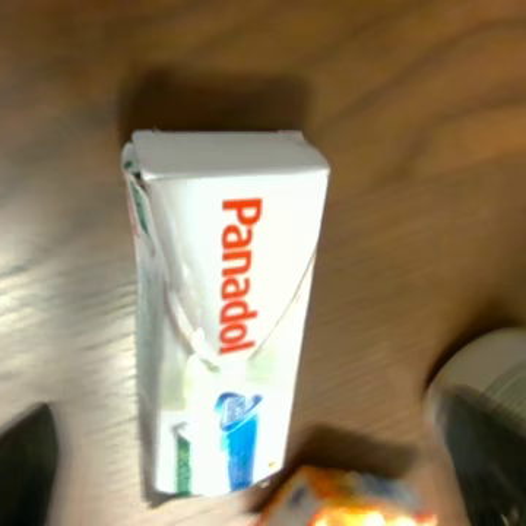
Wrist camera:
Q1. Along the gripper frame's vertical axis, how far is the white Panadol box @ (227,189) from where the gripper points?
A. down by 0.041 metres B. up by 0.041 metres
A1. B

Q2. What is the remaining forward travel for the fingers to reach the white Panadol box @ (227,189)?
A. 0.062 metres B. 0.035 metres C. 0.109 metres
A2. B

